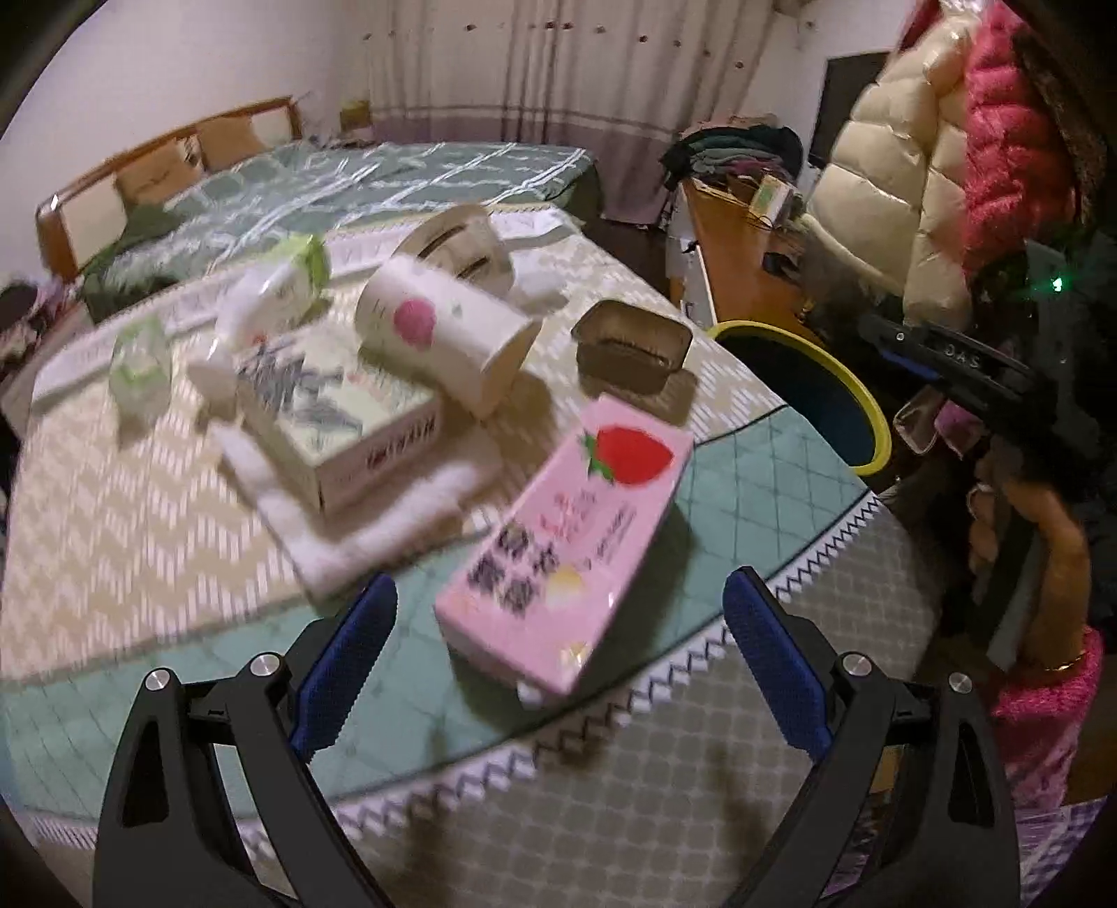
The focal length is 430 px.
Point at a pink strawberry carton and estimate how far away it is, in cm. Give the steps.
Pixel: (566, 538)
Endpoints: (510, 509), (633, 578)
Size in the image = √((633 - 510)² + (578 - 509)²) = 141 px
Real size ≈ 4.9 cm
Distance from the camera = focal length × real size / size in the image = 430 × 4.9 / 141 = 14.9 cm
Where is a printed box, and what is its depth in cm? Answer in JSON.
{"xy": [343, 420], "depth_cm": 16.9}
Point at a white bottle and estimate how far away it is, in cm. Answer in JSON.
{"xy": [269, 301], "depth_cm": 22.8}
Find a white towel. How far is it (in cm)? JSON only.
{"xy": [378, 517], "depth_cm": 17.4}
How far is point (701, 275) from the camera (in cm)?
93.9
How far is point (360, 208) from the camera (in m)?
0.958
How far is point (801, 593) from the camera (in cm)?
18.1
